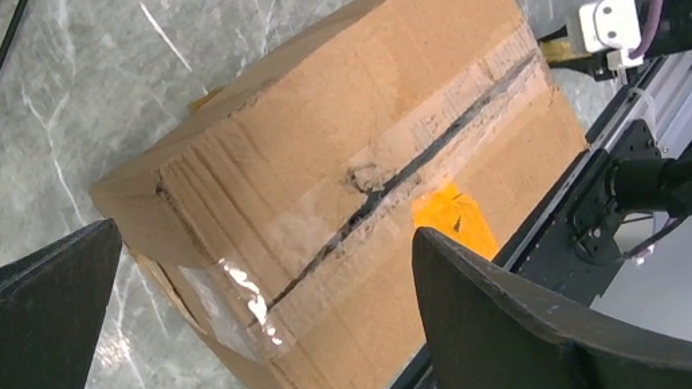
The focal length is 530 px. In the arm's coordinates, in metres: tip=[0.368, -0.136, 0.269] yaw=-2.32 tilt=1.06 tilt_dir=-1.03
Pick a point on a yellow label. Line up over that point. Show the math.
Yellow label: at (448, 211)
Where the gripper would land: (186, 233)
Gap right in the picture ≈ 0.144 m
Gap up in the picture ≈ 0.014 m
Picture right, in the arm's axes = (cos(yaw), sin(yaw)) = (cos(-2.32), sin(-2.32)) = (-0.681, -0.732)
Picture up, in the arm's axes = (-sin(yaw), cos(yaw)) = (0.732, -0.681)
Move = gap right * picture right + gap up * picture up = 0.144 * (-0.681, -0.732) + 0.014 * (0.732, -0.681) = (-0.088, -0.115) m
Goal = tip + move = (0.368, -0.136) + (-0.088, -0.115) = (0.280, -0.251) m
Distance to move = sqrt((-0.088)^2 + (-0.115)^2) = 0.145 m
Lined up before the move (within 0.02 m)? 0.145 >= 0.02, so no
